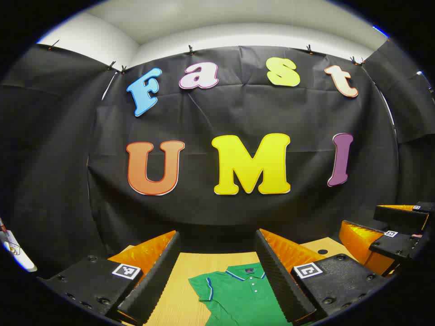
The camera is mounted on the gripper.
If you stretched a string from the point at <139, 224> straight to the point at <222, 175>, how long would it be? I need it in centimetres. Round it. I'd say 48 cm.
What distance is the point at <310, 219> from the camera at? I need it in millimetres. It's 558 mm away.
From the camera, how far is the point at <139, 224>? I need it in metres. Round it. 0.56 m or so.
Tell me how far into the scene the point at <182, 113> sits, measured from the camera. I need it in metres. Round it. It's 0.62 m away.
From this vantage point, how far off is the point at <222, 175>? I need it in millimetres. 576 mm, roughly.
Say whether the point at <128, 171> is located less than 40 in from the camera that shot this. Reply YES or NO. YES
